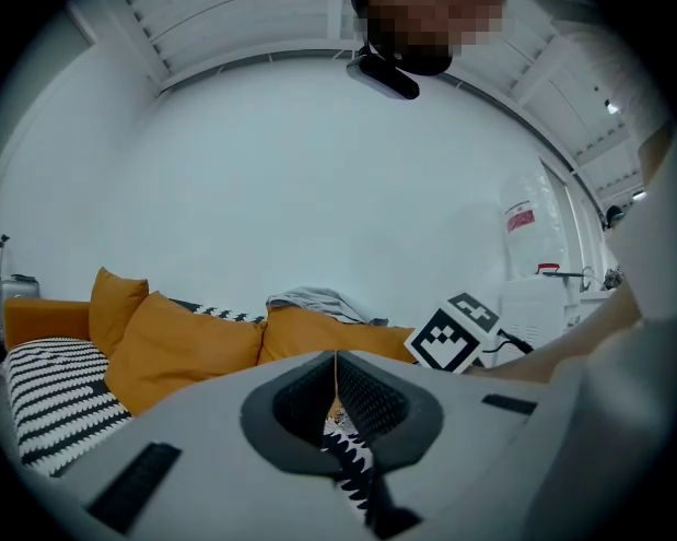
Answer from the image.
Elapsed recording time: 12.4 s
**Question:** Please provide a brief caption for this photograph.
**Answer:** Gripper before a sofa with cushions

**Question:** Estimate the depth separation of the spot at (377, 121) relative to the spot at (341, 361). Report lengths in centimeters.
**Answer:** 55.2 centimeters

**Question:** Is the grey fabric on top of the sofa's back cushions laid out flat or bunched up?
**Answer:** Bunched up

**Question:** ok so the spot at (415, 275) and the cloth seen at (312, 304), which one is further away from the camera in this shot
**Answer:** The spot at (415, 275)

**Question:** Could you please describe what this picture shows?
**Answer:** A wide-angle view past a gripper shows an orange sofa with a black-and-white patterned cover against a plain white wall, with a person holding a device marked with black-and-white square patterns.

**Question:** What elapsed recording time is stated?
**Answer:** 12.4 s

